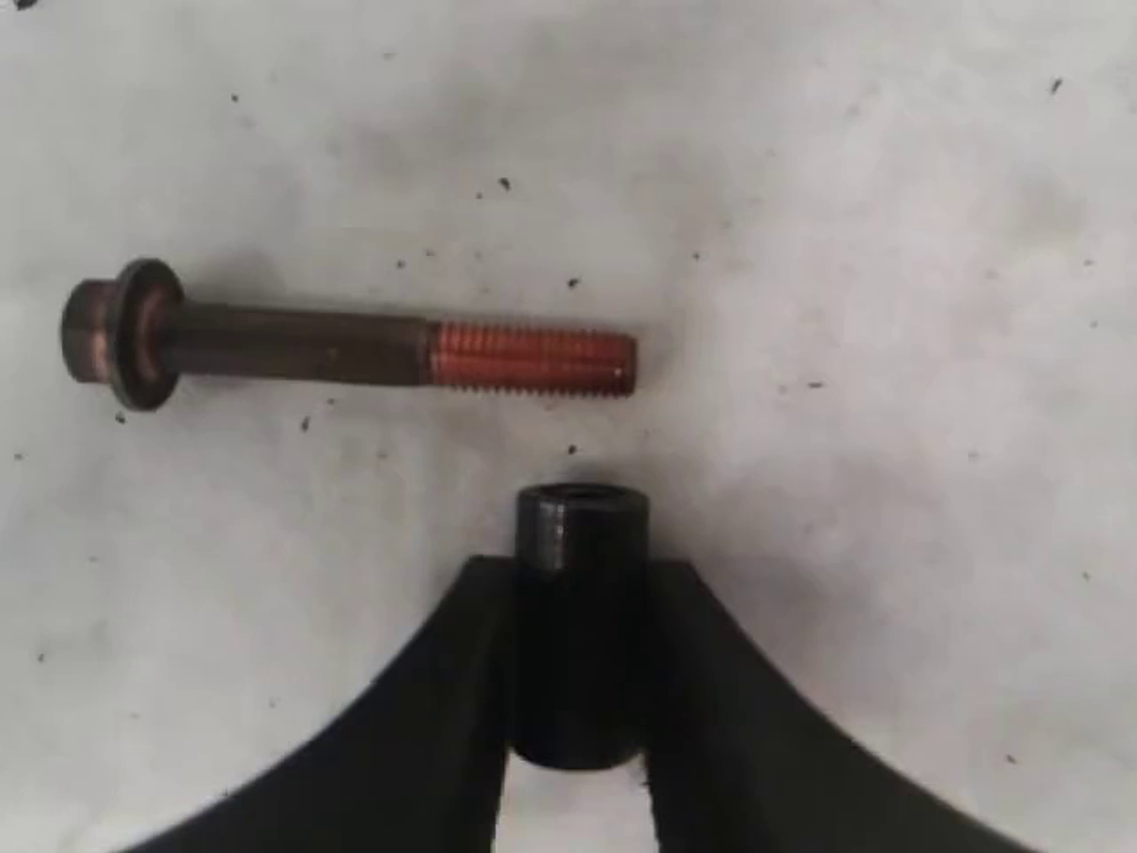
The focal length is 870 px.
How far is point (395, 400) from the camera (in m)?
0.128
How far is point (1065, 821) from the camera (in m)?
0.126
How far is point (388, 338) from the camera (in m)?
0.116
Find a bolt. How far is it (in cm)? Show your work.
Location: (135, 336)
Opposite edges: (63, 334), (622, 334)
Apparent size = 622 - 63 = 559 px
Physical size ~ 7.1 cm
Distance from the camera = focal length * physical size / apparent size = 870 * 7.1 / 559 = 11.1 cm
